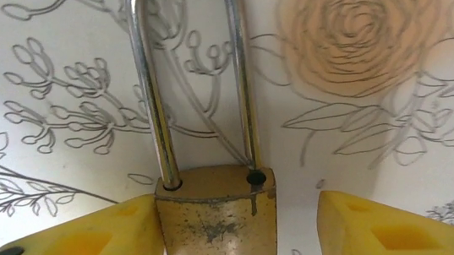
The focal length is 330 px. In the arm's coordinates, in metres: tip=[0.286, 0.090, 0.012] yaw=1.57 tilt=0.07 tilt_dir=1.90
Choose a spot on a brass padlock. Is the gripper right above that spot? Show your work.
Brass padlock: at (217, 209)
Spot straight below the gripper: (242, 208)
Error right in the picture: about -0.007 m
Error up in the picture: about 0.010 m
Picture right, in the arm's axes = (cos(yaw), sin(yaw)) = (cos(1.57), sin(1.57)) = (0.001, 1.000)
Picture up, in the arm's axes = (-sin(yaw), cos(yaw)) = (-1.000, 0.001)
Move = error right * picture right + error up * picture up = -0.007 * (0.001, 1.000) + 0.010 * (-1.000, 0.001) = (-0.010, -0.007) m
New position = tip + move = (0.286, 0.090) + (-0.010, -0.007) = (0.276, 0.083) m
Length of the move = sqrt((-0.010)^2 + (-0.007)^2) = 0.012 m
Lined up (within 0.02 m)? 0.012 < 0.02, so yes
